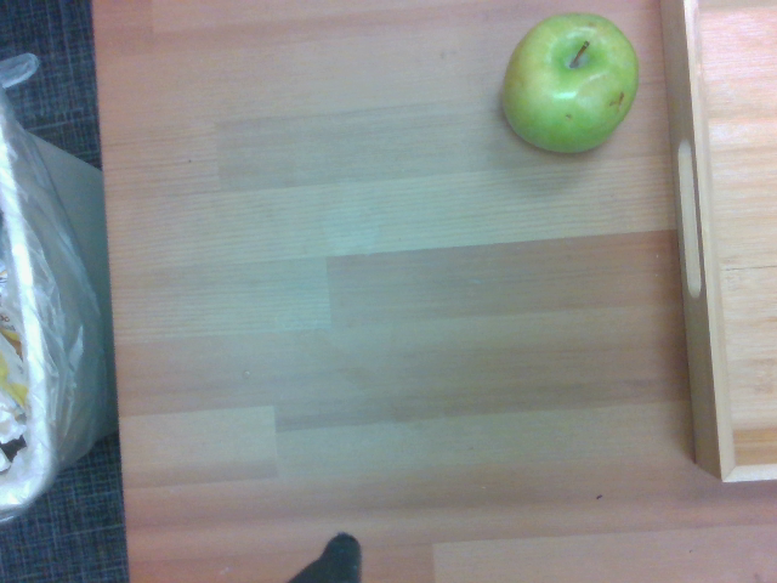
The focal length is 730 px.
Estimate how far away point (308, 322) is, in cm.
43.0
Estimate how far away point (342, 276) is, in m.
0.431
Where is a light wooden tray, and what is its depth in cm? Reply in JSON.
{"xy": [710, 255], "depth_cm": 38.8}
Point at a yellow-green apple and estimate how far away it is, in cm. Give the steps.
Position in the image: (572, 81)
Edges: (513, 53), (628, 111)
Apparent size = √((628 - 513)² + (111 - 53)²) = 129 px
Actual size ≈ 6.7 cm
Depth = focal length · actual size / apparent size = 730 · 6.7 / 129 = 37.9 cm
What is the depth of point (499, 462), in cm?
42.2
